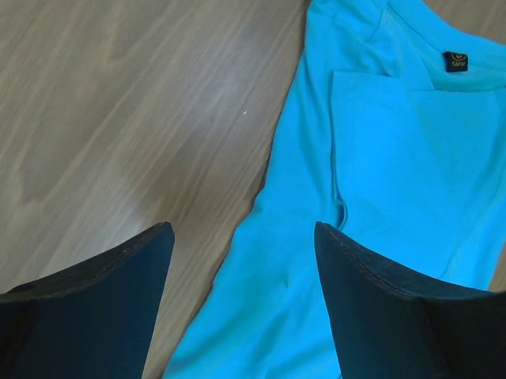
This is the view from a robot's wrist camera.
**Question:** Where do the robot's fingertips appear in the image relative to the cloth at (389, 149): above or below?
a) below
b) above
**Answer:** a

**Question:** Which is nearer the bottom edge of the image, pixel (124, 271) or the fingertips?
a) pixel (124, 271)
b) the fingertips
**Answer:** a

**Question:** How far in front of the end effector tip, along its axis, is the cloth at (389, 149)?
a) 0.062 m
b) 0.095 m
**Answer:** b

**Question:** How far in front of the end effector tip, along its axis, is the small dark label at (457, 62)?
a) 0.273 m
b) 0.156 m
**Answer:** b

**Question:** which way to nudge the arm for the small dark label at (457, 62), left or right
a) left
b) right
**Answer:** b

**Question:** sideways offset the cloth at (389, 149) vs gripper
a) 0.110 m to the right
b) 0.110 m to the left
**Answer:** a

